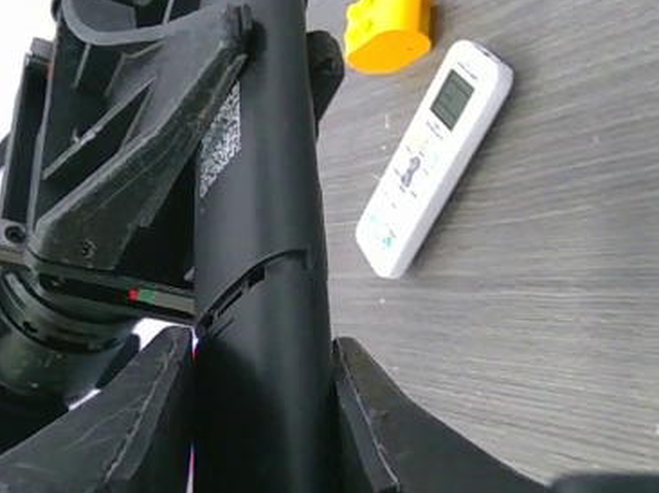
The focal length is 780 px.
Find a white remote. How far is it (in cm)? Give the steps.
Location: (463, 96)
Edges: (373, 266), (489, 52)
Size in pixels = √((489 − 373)² + (266 − 52)²) = 243 px
Actual size ≈ 13.0 cm
Depth = focal length × actual size ÷ size in pixels = 780 × 13.0 ÷ 243 = 41.7 cm
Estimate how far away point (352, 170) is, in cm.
53.6
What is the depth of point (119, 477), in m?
0.080
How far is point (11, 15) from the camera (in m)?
0.715
